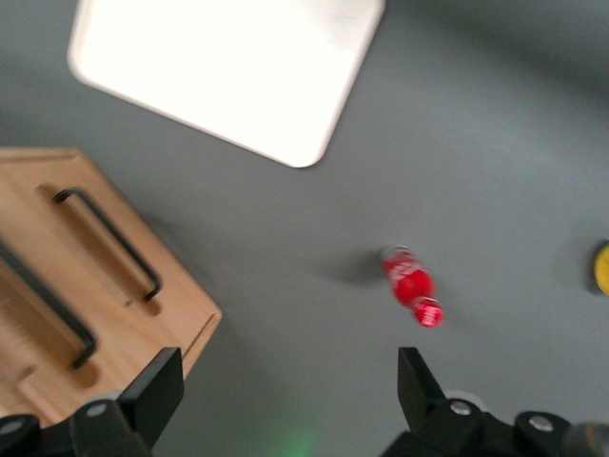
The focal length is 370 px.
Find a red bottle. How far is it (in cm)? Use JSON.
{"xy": [411, 281], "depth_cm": 44.9}
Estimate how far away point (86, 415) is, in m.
0.10
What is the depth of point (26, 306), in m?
0.32
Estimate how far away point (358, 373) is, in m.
0.63
